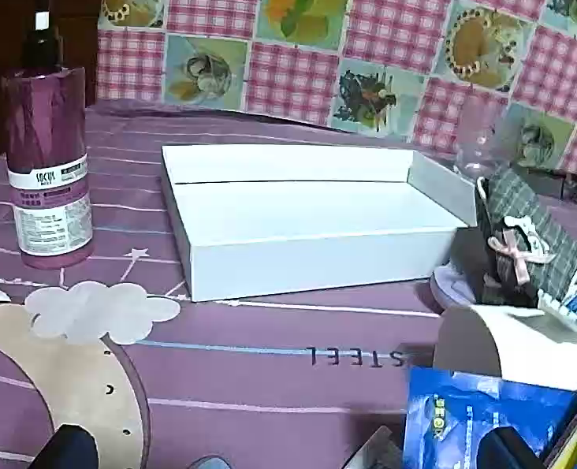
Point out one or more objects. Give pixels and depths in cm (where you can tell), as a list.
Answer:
- purple bottle (47, 166): 27.3 cm
- white box (306, 225)

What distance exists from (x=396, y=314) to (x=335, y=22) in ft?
1.517

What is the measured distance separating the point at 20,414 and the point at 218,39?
0.581 m

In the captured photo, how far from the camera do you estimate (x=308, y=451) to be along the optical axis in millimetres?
191

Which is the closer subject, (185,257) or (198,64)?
(185,257)

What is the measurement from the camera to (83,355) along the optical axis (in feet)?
0.749

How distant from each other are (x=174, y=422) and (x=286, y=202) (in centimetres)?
26.4

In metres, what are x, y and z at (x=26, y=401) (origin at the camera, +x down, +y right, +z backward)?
(0.076, -0.124, -0.194)

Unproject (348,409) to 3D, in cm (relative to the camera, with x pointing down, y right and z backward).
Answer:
(8.2, 2.9, -21.6)

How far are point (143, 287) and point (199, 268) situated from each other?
4.4 centimetres

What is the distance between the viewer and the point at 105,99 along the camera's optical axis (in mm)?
696

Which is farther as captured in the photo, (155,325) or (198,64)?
(198,64)

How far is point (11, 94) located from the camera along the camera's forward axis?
0.823 feet

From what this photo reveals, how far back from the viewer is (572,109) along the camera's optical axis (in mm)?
623

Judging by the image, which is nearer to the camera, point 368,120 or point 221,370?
point 221,370

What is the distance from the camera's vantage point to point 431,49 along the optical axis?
23.91 inches

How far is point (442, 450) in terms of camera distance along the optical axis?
5.61 inches

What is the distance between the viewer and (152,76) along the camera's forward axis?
67.6cm
